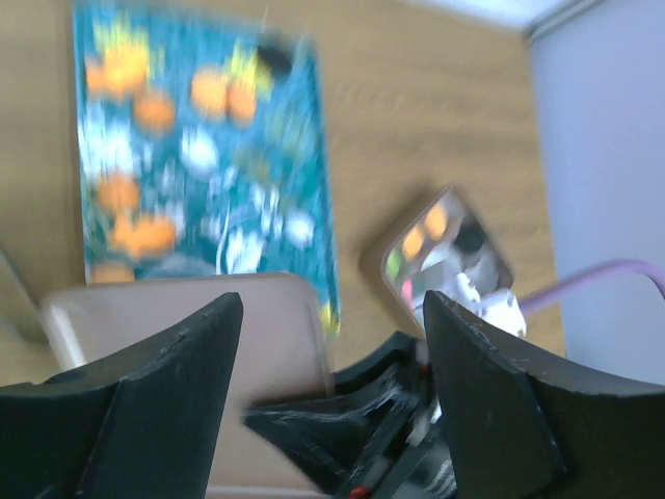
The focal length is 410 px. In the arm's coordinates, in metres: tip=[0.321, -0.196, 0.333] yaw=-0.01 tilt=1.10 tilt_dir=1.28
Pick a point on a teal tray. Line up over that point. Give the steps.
Teal tray: at (202, 137)
Spot straight below the gripper: (188, 309)
Gap right in the picture ≈ 0.004 m
Gap up in the picture ≈ 0.185 m
Picture right, in the arm's axes = (cos(yaw), sin(yaw)) = (cos(-0.01), sin(-0.01)) = (1.000, -0.010)
Picture up, in the arm's axes = (-sin(yaw), cos(yaw)) = (0.010, 1.000)
Move = gap right × picture right + gap up × picture up = 0.004 × (1.000, -0.010) + 0.185 × (0.010, 1.000) = (0.006, 0.185) m
New position = tip + move = (0.321, -0.196) + (0.006, 0.185) = (0.327, -0.011) m
Length of the move = √(0.006² + 0.185²) = 0.185 m
Already lined up (within 0.02 m)? 0.185 ≥ 0.02, so no
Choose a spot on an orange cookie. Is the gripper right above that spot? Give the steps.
Orange cookie: at (211, 82)
Spot straight below the gripper: (188, 309)
Gap right in the picture ≈ 0.010 m
Gap up in the picture ≈ 0.246 m
Picture right, in the arm's axes = (cos(yaw), sin(yaw)) = (cos(-0.01), sin(-0.01)) = (1.000, -0.010)
Picture up, in the arm's axes = (-sin(yaw), cos(yaw)) = (0.010, 1.000)
Move = gap right × picture right + gap up × picture up = 0.010 × (1.000, -0.010) + 0.246 × (0.010, 1.000) = (0.012, 0.246) m
New position = tip + move = (0.321, -0.196) + (0.012, 0.246) = (0.333, 0.050) m
Length of the move = √(0.012² + 0.246²) = 0.246 m
Lined up (within 0.02 m)? 0.246 ≥ 0.02, so no
